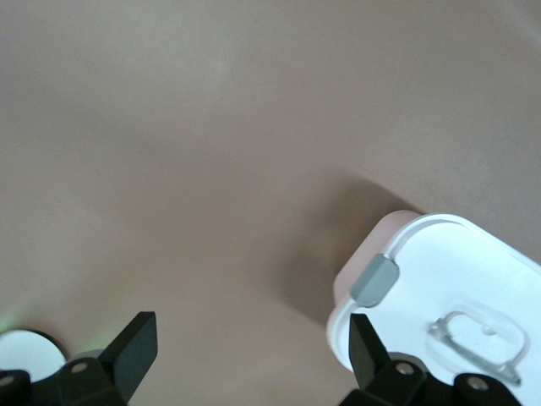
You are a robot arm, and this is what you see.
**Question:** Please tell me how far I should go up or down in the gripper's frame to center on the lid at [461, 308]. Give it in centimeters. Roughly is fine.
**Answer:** Down: 8 cm.

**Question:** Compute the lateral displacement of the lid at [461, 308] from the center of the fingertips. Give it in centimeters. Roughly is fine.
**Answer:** Right: 24 cm.

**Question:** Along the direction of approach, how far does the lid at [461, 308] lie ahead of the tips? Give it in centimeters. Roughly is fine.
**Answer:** 23 cm.

